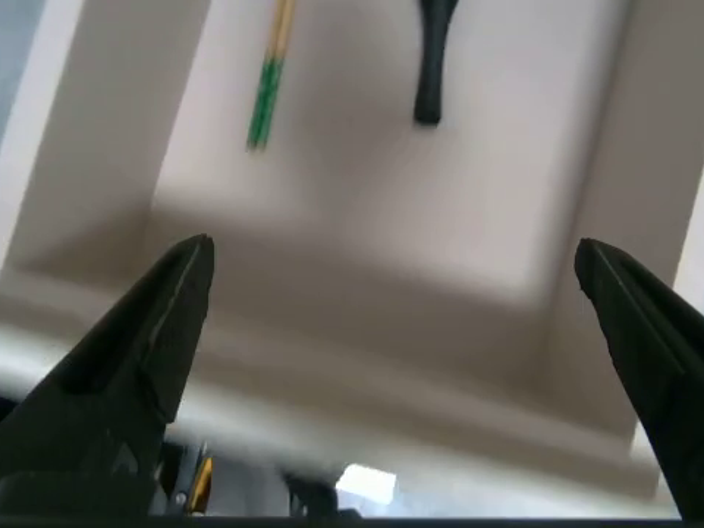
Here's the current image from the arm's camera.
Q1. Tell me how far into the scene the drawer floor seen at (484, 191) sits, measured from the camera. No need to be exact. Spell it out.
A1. sixteen inches

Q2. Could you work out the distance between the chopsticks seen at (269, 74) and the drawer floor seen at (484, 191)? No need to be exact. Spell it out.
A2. eight inches

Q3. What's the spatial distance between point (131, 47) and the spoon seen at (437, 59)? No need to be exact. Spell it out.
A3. nine inches

